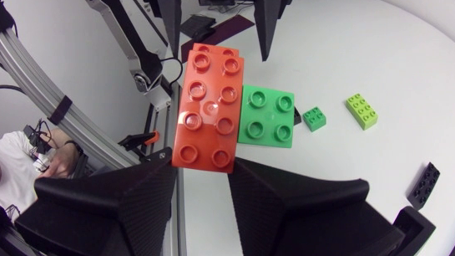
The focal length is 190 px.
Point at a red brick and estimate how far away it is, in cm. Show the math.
Location: (208, 106)
Endpoints: (180, 104), (239, 112)
Size in pixels = √((239 − 180)² + (112 − 104)²) = 60 px
Physical size ≈ 3.0 cm
Distance from the camera = focal length × physical size ÷ size in pixels = 190 × 3.0 ÷ 60 = 9.5 cm
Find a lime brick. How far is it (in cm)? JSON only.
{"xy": [360, 109], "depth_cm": 23.4}
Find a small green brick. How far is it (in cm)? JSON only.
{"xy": [315, 119], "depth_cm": 27.7}
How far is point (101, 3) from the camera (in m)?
0.30
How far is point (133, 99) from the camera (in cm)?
176.6
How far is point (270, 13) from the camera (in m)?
0.14
